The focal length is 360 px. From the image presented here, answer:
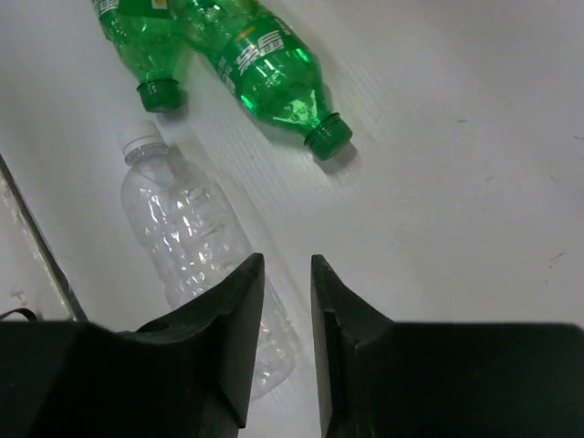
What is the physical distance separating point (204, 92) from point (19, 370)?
29.2cm

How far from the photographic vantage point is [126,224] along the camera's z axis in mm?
301

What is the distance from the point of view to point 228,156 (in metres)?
0.29

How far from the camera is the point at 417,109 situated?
0.26m

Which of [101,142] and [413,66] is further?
[101,142]

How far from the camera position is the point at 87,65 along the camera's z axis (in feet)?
1.03

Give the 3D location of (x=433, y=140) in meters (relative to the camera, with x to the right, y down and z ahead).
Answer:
(0.098, -0.056, 0.261)

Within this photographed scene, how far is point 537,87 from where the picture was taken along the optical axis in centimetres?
25.1

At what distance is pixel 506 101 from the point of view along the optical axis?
25.4 centimetres

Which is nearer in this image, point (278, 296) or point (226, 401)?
point (226, 401)

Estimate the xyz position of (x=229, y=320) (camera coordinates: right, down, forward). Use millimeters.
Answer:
(-17, 25, 84)

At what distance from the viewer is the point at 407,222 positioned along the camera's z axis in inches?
10.31

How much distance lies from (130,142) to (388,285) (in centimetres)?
21.4

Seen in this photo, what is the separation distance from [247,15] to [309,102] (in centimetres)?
6.9

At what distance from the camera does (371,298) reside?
0.865 feet

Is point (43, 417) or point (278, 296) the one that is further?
point (278, 296)

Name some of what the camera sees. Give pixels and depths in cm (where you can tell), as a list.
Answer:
- green bottles (269,59): 22.7 cm
- clear bottle (182,219)

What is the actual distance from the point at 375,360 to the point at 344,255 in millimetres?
230
